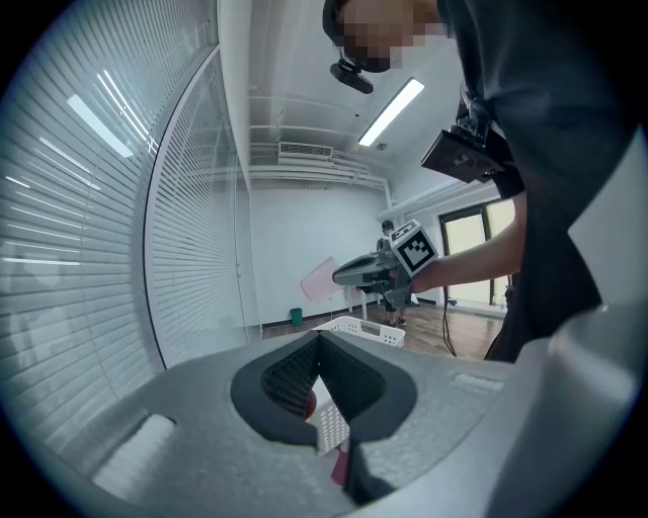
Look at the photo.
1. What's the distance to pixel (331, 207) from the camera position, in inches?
117.8 inches
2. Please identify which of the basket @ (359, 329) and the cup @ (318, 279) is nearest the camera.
the cup
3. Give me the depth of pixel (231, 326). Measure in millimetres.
925 millimetres
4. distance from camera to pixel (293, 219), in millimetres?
2723 millimetres
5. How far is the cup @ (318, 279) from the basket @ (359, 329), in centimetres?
30.8 centimetres
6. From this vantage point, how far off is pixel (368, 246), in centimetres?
325.5 centimetres
